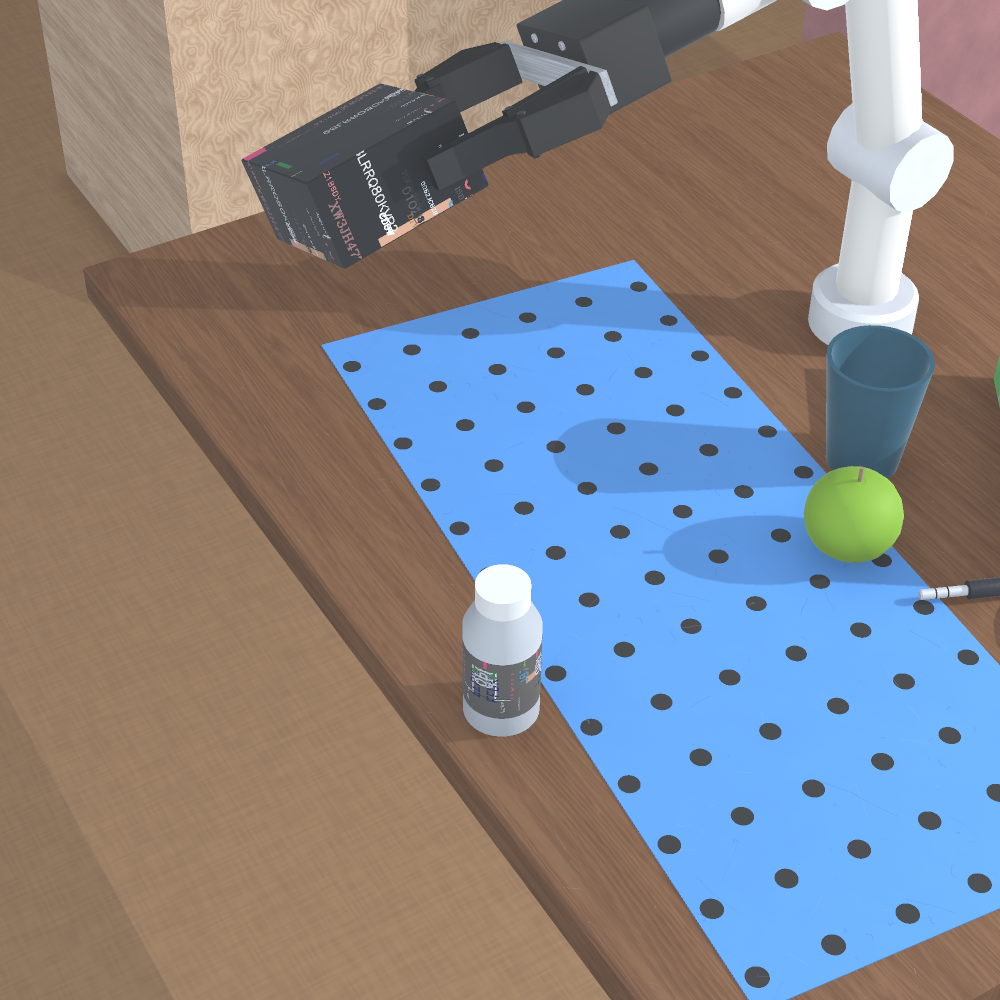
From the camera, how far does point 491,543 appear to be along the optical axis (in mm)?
1156

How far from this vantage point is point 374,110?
0.979 metres

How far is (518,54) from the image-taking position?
3.385 feet

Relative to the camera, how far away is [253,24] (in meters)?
2.336

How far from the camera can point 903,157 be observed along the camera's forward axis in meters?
1.189

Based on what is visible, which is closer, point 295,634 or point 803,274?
point 803,274

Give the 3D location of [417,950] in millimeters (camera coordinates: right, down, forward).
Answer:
(-83, 454, 1886)

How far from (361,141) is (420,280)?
0.419 meters

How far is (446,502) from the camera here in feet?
3.883

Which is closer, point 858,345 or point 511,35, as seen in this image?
point 858,345

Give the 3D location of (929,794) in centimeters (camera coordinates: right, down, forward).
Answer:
(23.3, 16.0, 101.4)

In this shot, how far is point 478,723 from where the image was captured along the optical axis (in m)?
1.041

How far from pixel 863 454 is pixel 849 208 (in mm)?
182

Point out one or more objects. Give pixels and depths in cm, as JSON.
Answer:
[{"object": "bottle", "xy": [502, 653], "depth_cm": 99.7}, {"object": "cup", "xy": [869, 411], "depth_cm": 115.2}]

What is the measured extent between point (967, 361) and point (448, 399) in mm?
362

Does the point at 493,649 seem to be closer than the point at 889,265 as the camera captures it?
Yes

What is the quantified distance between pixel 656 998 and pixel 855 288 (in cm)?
55.6

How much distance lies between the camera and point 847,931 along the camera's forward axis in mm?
948
